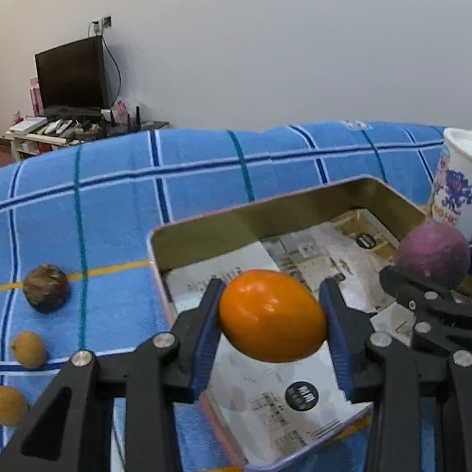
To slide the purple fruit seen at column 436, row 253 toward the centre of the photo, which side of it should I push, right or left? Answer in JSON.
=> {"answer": "right"}
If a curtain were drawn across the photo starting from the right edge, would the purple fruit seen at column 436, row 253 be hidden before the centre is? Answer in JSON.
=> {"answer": "yes"}
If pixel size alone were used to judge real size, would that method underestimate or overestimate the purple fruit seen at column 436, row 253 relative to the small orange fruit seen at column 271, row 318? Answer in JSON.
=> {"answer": "underestimate"}
